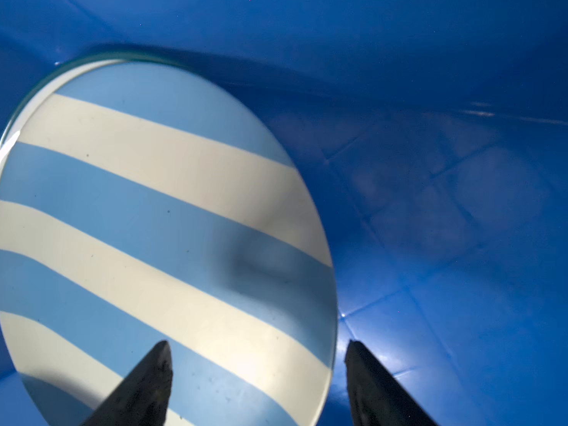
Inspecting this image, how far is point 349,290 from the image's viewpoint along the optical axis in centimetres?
14.2

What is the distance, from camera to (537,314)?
0.418 feet

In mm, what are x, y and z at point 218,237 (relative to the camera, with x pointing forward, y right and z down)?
(112, -30, 10)

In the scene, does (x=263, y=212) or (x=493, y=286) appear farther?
(x=493, y=286)

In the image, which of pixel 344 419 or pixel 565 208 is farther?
pixel 344 419

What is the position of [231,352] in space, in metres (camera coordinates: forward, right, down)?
(0.116, -0.024, 0.059)

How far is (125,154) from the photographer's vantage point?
0.386 feet

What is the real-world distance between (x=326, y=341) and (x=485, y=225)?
0.295ft

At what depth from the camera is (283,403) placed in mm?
111

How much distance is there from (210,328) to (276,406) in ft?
0.14

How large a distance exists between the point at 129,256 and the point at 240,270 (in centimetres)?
6.0

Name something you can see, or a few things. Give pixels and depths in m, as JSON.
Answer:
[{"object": "striped plate", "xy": [161, 231], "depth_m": 0.118}, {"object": "bin", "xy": [503, 223], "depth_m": 0.126}]

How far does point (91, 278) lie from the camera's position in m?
0.13

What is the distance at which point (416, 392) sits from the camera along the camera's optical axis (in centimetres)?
14.1

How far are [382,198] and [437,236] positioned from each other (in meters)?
0.03

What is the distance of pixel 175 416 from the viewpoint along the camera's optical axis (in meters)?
0.12

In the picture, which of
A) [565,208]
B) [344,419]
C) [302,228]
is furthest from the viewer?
[344,419]

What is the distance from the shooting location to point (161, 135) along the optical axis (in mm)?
111
